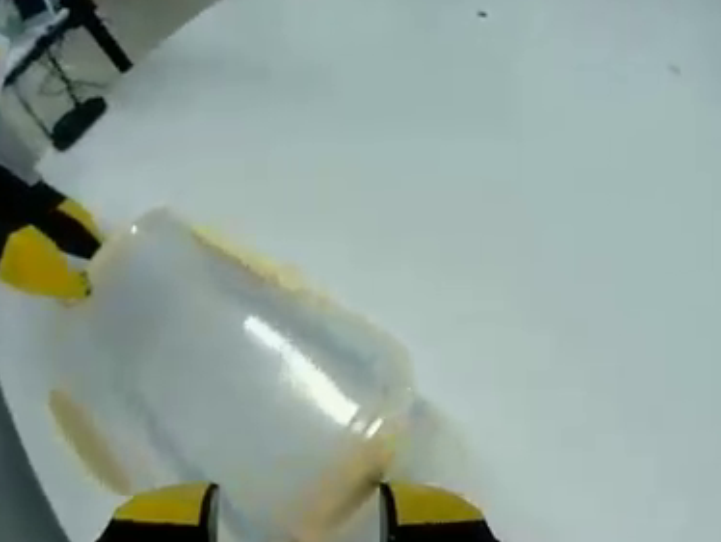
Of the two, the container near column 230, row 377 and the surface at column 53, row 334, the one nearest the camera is the container near column 230, row 377.
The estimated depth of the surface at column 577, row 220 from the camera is 8.9 inches.
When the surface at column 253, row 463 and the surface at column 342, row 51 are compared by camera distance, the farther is the surface at column 342, row 51.
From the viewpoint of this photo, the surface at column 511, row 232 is 9.1 inches away.
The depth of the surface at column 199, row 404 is 8.4 inches.
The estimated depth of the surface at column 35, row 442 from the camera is 8.7 inches.
